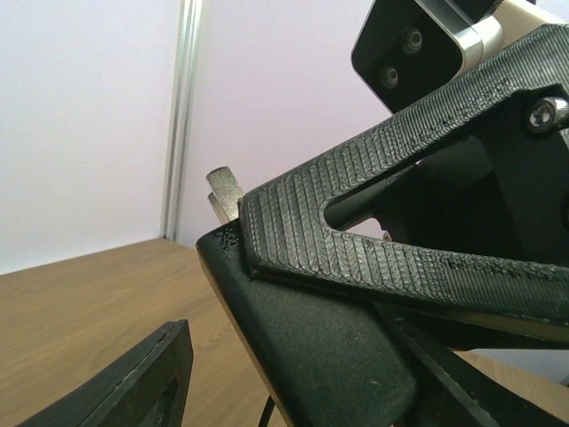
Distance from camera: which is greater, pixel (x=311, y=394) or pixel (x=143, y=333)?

Pixel (x=143, y=333).

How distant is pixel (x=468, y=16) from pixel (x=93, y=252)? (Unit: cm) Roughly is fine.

About 65 cm.

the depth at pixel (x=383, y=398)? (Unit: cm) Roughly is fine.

About 6 cm.

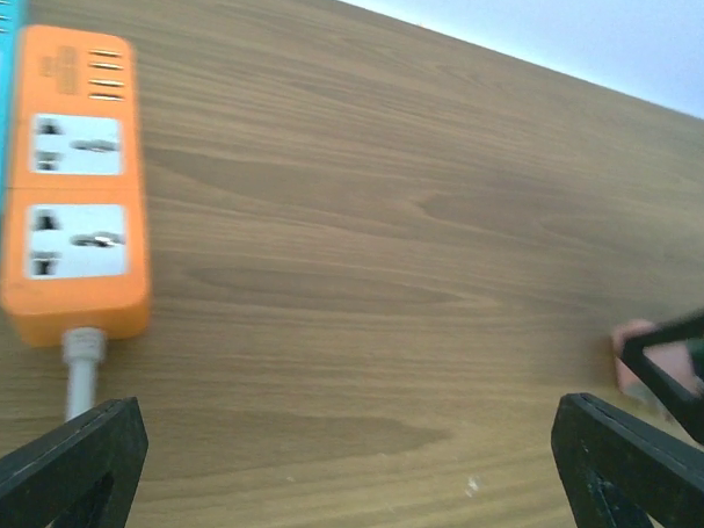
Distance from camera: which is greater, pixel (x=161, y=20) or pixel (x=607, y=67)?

Pixel (x=607, y=67).

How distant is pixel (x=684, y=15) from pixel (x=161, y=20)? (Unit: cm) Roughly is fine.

About 55 cm.

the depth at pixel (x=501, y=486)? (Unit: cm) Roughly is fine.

About 22 cm.

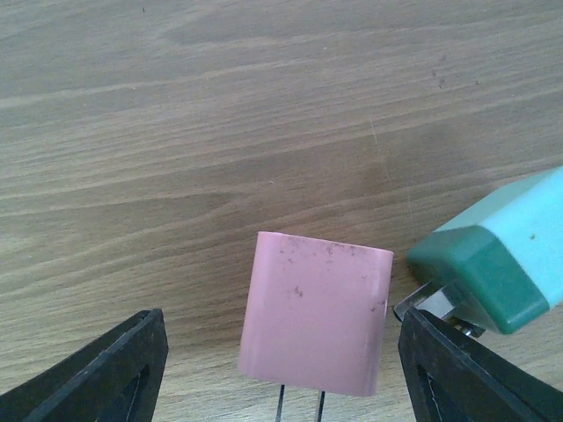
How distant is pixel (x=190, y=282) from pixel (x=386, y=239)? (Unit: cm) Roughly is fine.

About 7 cm.

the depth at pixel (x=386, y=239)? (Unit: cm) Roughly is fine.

About 13 cm.

